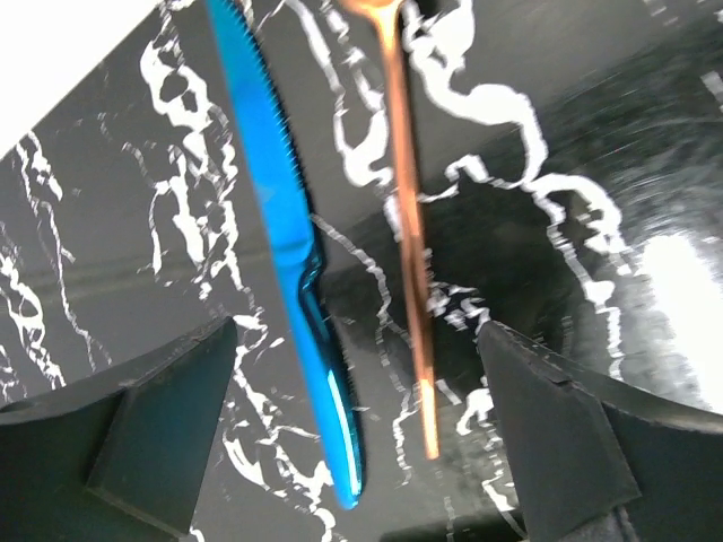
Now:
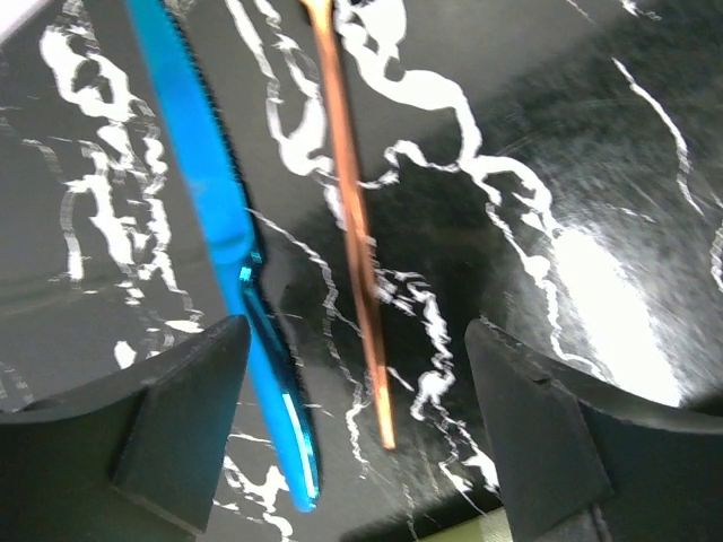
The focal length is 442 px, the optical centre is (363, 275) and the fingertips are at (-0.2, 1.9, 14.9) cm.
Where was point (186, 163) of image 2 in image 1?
[256, 170]
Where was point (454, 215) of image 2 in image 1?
[514, 232]
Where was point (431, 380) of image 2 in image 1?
[479, 397]
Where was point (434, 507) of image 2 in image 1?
[474, 523]
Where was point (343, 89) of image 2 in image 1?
[407, 103]
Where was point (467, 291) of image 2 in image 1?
[522, 311]
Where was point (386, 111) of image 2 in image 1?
[450, 124]
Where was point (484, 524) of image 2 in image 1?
out of view
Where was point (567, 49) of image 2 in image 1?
[649, 62]
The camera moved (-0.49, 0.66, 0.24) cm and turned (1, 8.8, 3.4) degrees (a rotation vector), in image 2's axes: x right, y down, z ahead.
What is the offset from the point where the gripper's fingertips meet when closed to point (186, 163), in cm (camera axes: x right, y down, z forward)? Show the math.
Match in image 1: (256, 170)
Lens distortion: small
Without the rotation = (256, 170) rotated by (-1, -8.8, -3.4) degrees = (175, 182)
Disparity in y = 182 − 163 = 19 px
Pixels from centre = 182 − 275 = -93 px
Depth = (focal length × move down − pixels from centre × move ahead) ÷ disparity = (442 × 0.66 − (-93) × 0.24) ÷ 19 = (291.72 − (-22.32)) ÷ 19 = 314.04 ÷ 19 = 16.5 cm
Right of the camera = (x − centre x) × depth ÷ focal length = (186 − 363) × 16.5 ÷ 442 = -6.6 cm
Down from the camera = (y − centre y) × depth ÷ focal length = (163 − 275) × 16.5 ÷ 442 = -4.2 cm
From the fingertips = (right, down, depth) − fingertips = (-6.6, -4.2, 16.5) − (-0.2, 1.9, 14.9) = (-6.4, -6.1, 1.6) cm
Would the fingertips close on that exact spot? no
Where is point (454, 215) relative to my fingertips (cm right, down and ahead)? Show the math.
Match in image 1: (514, 232)
Lens distortion: small
Without the rotation = (514, 232) rotated by (-1, -8.8, -3.4) degrees = (439, 235)
Disparity in y = 235 − 215 = 20 px
Pixels from centre = 235 − 275 = -40 px
Depth = (focal length × move down − pixels from centre × move ahead) ÷ disparity = (442 × 0.66 − (-40) × 0.24) ÷ 20 = (291.72 − (-9.6)) ÷ 20 = 301.32 ÷ 20 = 15.1 cm
Right of the camera = (x − centre x) × depth ÷ focal length = (454 − 363) × 15.1 ÷ 442 = 3.1 cm
Down from the camera = (y − centre y) × depth ÷ focal length = (215 − 275) × 15.1 ÷ 442 = -2.0 cm
From the fingertips = (right, down, depth) − fingertips = (3.1, -2.0, 15.1) − (-0.2, 1.9, 14.9) = (3.3, -3.9, 0.2) cm
Would the fingertips close on that exact spot? no
